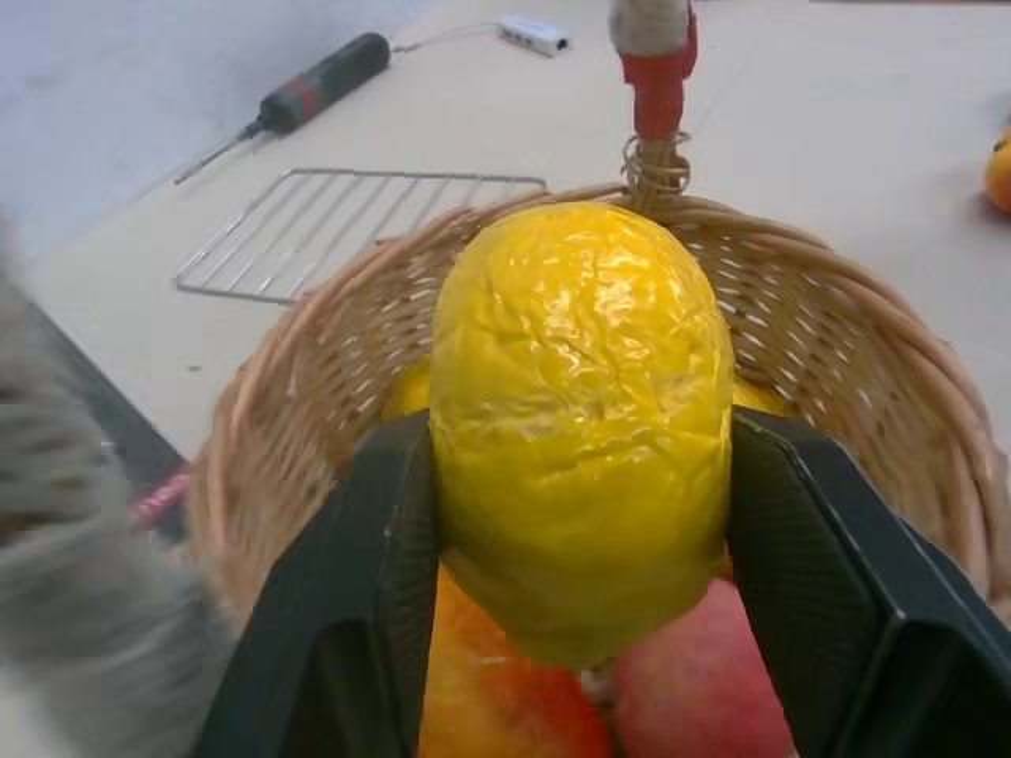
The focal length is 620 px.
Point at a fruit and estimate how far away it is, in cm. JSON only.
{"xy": [585, 359], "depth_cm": 8.1}
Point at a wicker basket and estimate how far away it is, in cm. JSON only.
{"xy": [826, 335], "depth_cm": 22.1}
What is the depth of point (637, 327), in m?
0.08
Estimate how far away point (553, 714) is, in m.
0.15
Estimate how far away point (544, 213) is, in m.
0.10
